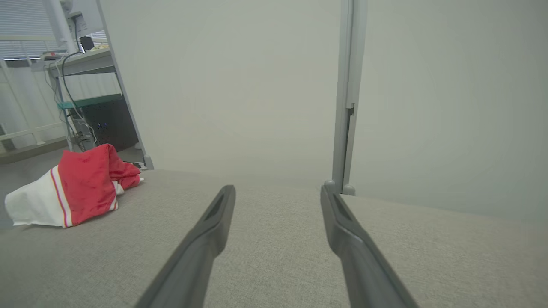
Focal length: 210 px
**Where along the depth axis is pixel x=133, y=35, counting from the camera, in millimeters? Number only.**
829

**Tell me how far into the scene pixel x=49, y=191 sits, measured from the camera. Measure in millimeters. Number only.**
374

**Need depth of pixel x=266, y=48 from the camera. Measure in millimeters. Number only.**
647

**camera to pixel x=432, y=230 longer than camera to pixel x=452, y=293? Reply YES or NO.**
YES

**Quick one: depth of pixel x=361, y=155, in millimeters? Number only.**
645

